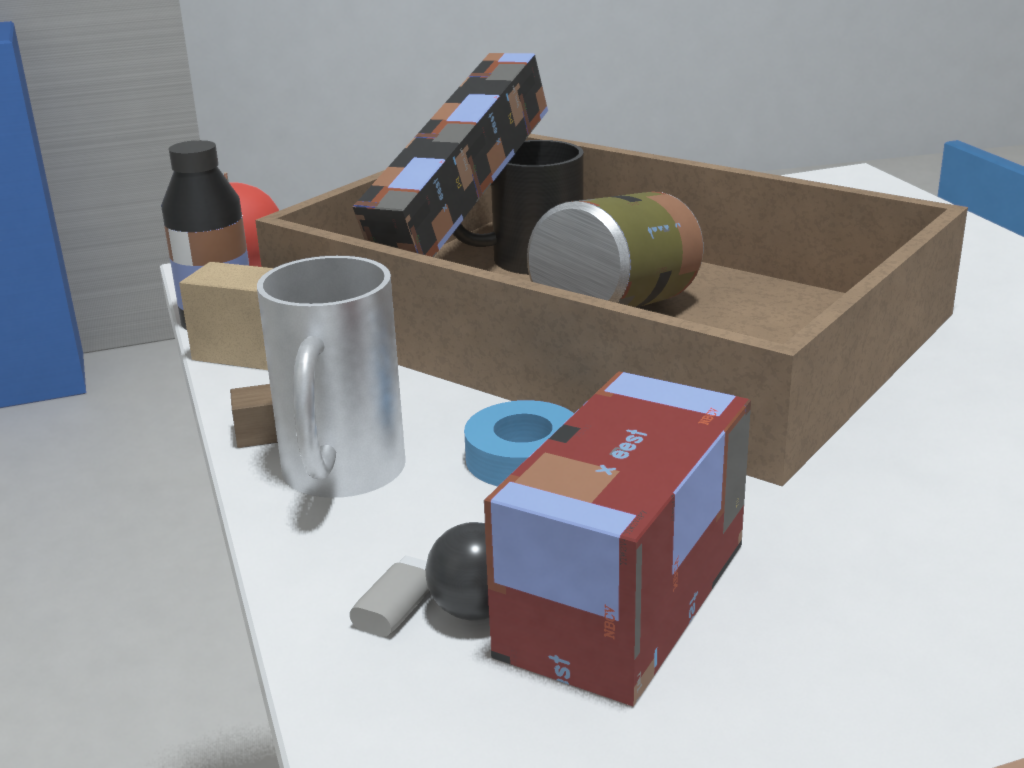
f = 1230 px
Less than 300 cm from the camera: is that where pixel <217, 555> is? Yes
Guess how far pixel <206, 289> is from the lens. 76.2 cm
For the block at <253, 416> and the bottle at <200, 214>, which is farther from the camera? The bottle
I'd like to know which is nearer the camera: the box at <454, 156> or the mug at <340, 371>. The mug
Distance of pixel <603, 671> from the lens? 49.0 cm
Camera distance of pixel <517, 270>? 89.9 cm
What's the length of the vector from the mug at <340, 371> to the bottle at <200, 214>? 24.0 cm
